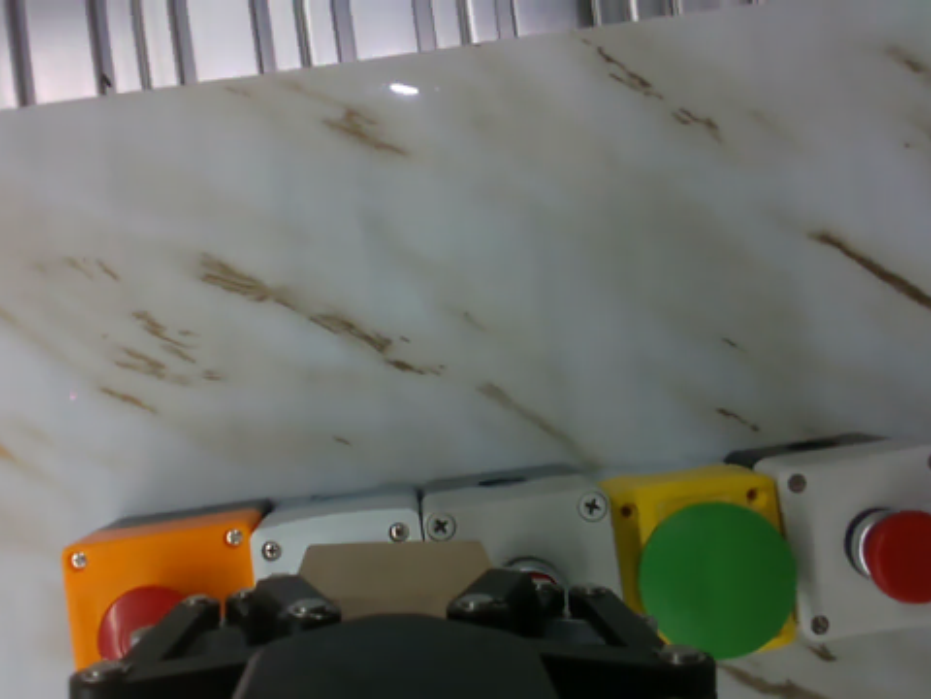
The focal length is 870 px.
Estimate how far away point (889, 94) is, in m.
0.429
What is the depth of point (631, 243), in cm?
42.7
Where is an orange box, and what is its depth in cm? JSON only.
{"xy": [185, 554], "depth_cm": 36.1}
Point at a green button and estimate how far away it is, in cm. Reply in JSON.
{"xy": [716, 556], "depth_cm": 33.8}
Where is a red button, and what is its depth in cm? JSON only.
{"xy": [914, 554], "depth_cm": 32.8}
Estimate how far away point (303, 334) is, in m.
0.427
